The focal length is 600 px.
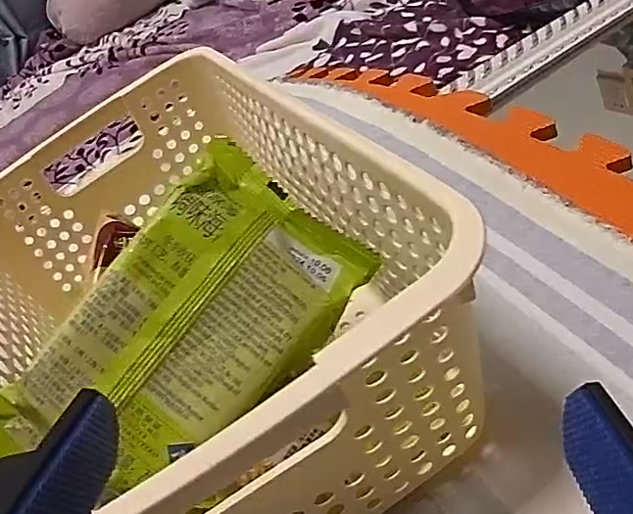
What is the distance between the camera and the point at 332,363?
0.14 meters

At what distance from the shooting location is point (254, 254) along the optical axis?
0.20 meters

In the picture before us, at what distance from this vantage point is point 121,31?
1284 millimetres

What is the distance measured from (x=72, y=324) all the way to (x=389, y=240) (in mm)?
118

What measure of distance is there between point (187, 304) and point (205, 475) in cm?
6.7

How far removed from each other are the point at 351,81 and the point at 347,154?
0.987 ft

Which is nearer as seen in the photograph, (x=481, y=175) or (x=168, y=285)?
(x=168, y=285)

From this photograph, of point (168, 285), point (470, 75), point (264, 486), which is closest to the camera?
point (264, 486)

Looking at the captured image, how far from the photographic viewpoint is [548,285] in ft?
0.86

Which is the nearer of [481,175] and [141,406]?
[141,406]

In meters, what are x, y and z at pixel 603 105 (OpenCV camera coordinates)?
(0.193, -0.101, 0.366)

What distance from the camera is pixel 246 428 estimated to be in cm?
13.9

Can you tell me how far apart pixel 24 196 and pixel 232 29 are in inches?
28.52

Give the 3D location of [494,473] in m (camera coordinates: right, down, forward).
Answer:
(0.066, 0.082, 0.209)

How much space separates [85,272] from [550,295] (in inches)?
11.65

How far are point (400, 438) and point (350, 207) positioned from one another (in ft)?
0.32

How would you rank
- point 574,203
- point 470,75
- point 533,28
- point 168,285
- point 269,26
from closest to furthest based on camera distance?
point 168,285
point 574,203
point 470,75
point 533,28
point 269,26

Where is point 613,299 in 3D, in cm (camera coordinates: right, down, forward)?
(12.9, 2.0, 24.0)

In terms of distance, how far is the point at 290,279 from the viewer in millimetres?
200

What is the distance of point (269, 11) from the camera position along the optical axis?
1.01 meters

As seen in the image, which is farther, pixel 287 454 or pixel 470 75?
pixel 470 75

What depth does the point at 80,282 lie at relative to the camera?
39.4 centimetres

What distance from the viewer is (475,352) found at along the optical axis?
0.18 meters
